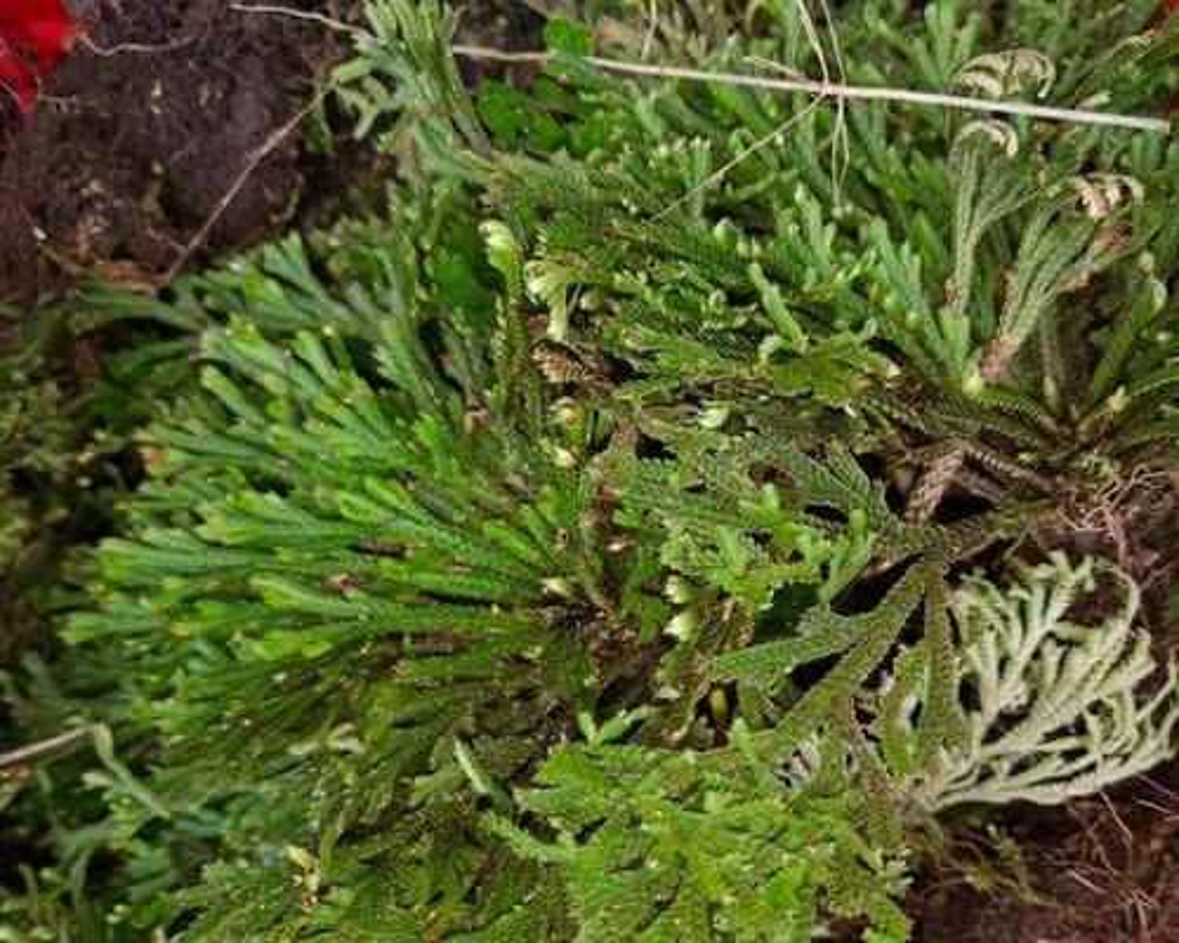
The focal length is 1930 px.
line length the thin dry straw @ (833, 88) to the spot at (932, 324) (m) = 0.04
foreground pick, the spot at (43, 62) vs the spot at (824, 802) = spot at (824, 802)
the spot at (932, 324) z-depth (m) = 0.30
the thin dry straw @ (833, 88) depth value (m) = 0.31
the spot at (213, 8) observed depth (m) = 0.37
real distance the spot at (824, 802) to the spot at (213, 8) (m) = 0.19
